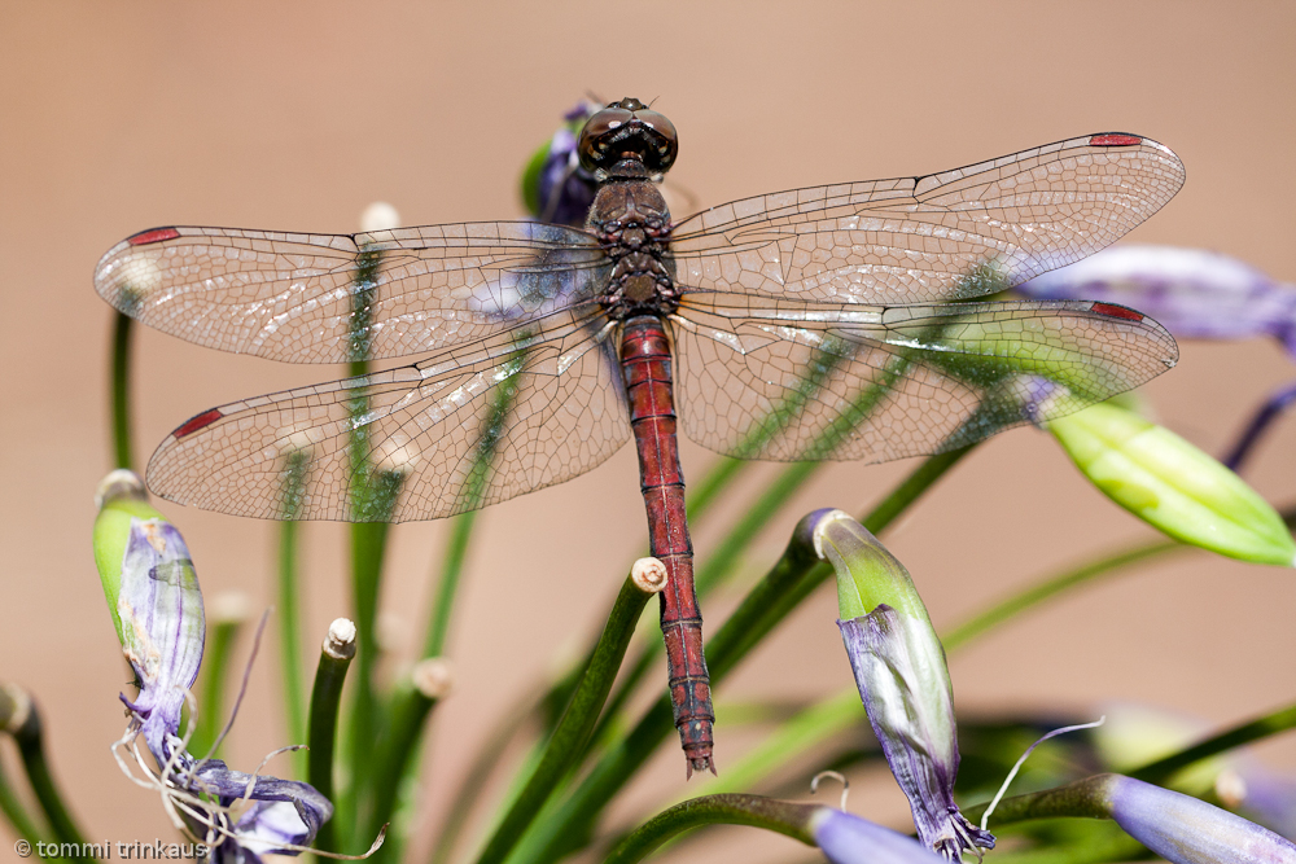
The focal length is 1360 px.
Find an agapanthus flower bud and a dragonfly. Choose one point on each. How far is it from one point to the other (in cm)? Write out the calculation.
Agapanthus flower bud: at (149, 602), depth ≈ 6.7 cm
Dragonfly: at (647, 338), depth ≈ 8.7 cm
Offset across the image ≈ 2.9 cm
Depth offset = 8.7 - 6.7 = 2.0 cm
Total distance = √(offset across the image² + depth offset²) = √(2.9² + 2.0²) = 3.5 cm
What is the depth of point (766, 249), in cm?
8.8
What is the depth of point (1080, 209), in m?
0.084
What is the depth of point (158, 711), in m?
0.067
